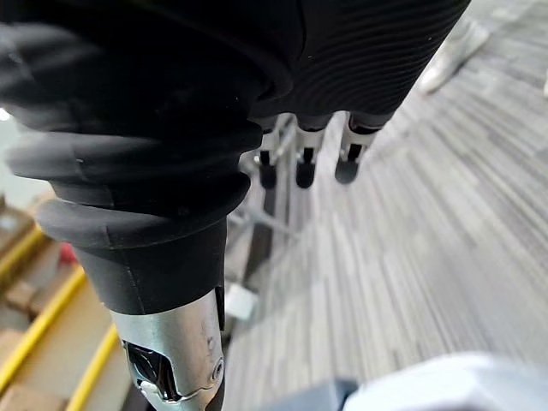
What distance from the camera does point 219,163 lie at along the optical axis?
6.3 cm

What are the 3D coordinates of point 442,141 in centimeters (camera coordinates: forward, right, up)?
(86.7, 58.7, 25.5)

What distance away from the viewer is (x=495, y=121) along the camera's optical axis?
734mm

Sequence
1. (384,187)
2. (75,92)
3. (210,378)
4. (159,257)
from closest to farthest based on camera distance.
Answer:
(75,92) → (159,257) → (210,378) → (384,187)

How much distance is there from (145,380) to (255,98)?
9.2 centimetres

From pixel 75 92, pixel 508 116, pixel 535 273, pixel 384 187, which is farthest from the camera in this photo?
pixel 384 187

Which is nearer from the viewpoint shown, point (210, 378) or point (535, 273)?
point (210, 378)

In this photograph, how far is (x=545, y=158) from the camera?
57.7cm

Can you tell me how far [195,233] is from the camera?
67mm

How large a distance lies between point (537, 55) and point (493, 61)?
14.1cm

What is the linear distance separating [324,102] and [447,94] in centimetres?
115.3

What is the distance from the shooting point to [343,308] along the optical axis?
896 millimetres

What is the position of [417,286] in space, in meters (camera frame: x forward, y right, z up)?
(0.707, 0.409, -0.189)

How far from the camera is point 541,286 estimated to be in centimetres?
47.9

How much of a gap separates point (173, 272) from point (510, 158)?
88.0 centimetres

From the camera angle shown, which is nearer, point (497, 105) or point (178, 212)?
point (178, 212)

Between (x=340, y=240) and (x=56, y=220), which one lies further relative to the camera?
(x=340, y=240)

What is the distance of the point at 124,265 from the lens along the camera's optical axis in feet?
0.21

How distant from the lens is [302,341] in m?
1.00

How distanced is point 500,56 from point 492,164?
435mm

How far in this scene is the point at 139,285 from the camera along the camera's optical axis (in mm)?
69

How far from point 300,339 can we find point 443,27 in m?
1.09

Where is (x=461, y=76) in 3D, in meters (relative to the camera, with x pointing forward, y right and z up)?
(0.926, 0.703, 0.511)
